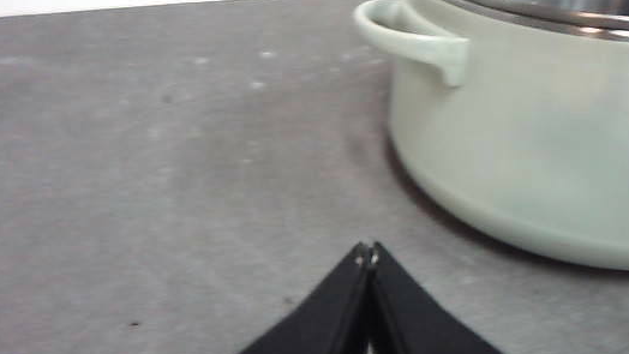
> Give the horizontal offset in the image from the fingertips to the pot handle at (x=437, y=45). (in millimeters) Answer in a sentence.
The left/right gap between the gripper fingers and the pot handle at (x=437, y=45) measures 32 millimeters to the right.
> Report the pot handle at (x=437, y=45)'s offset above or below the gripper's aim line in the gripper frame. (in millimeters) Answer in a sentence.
The gripper's vertical error to the pot handle at (x=437, y=45), expressed in its own frame, is 29 millimeters up.
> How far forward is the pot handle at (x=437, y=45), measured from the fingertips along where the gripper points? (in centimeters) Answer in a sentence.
To be level with the pot handle at (x=437, y=45), the gripper must still advance 13.8 centimeters.
